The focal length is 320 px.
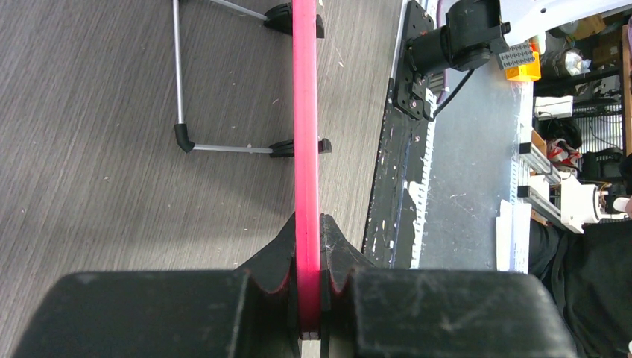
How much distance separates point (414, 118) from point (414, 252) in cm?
21.4

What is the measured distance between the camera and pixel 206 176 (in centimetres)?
30.6

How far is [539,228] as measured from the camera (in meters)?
0.955

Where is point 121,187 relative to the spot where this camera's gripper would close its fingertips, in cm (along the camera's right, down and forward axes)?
(-15.6, -1.3, 11.1)

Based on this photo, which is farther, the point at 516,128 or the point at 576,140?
the point at 576,140

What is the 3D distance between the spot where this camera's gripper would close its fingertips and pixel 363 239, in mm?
300

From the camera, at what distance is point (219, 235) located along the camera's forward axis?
31.0 centimetres

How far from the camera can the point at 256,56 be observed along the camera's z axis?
34.8cm

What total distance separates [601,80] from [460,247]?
3565mm

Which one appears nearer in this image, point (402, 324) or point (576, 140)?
point (402, 324)

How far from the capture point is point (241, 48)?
1.107 ft

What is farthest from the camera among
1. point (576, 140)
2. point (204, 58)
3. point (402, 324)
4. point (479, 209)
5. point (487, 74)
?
point (576, 140)

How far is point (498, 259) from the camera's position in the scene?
68.2 centimetres

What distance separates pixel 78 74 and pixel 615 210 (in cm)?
124.0

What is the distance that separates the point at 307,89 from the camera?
0.085 metres

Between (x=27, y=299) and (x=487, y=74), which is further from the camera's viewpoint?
(x=487, y=74)

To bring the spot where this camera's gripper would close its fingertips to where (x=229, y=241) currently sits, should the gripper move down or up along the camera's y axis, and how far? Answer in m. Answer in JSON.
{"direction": "down", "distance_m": 0.041}

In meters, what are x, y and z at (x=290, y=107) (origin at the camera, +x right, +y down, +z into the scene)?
(-0.029, -0.086, 0.372)

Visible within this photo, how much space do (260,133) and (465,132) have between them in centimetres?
46.3

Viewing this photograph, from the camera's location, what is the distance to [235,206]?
0.323 meters

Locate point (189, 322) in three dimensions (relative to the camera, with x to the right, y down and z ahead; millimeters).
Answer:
(-12, 14, 31)

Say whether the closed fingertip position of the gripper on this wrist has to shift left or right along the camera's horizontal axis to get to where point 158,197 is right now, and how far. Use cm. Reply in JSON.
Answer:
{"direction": "left", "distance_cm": 13.4}

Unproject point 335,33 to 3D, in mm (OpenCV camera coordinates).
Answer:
(27, -196, 427)

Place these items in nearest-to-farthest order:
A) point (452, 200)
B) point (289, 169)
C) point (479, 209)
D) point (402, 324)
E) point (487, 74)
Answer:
point (402, 324) → point (289, 169) → point (452, 200) → point (479, 209) → point (487, 74)

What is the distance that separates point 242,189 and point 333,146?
138 millimetres

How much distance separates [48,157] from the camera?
23.3 centimetres

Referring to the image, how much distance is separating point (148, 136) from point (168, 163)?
0.028m
